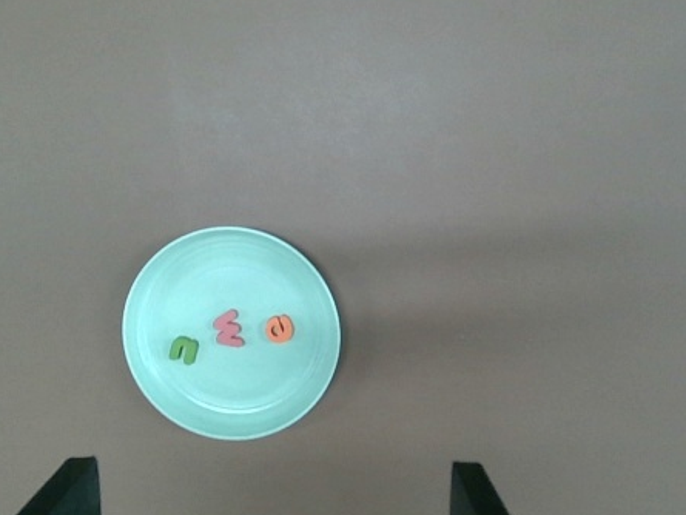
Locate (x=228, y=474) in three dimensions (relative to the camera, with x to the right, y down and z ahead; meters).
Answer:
(-0.112, 0.213, 0.581)

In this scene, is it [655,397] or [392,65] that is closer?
[392,65]

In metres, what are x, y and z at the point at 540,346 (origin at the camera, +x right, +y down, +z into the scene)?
(0.182, 0.082, 0.558)

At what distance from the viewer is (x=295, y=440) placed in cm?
57.5

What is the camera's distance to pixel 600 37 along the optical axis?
51.8 cm

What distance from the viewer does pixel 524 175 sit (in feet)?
1.76

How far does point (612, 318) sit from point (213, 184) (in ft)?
1.26

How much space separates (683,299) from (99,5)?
589 mm

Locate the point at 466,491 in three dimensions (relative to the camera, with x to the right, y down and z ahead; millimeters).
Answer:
(27, 52, 132)

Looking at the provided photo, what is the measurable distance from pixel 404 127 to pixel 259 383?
0.887ft

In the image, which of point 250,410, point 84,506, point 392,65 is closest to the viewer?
point 84,506

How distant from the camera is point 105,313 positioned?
22.06 inches

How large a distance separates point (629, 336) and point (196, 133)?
43.7cm

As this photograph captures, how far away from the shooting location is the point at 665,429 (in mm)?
567

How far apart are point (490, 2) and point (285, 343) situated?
1.153 ft

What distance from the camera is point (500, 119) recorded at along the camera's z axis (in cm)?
52.9

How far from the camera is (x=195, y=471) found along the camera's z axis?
582 millimetres

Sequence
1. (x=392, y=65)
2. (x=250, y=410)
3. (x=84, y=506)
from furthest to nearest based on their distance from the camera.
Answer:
(x=250, y=410) → (x=392, y=65) → (x=84, y=506)

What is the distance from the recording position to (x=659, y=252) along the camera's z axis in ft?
1.78

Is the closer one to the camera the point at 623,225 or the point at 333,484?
the point at 623,225

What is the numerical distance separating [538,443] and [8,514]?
53.6 centimetres

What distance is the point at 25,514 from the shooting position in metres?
0.12
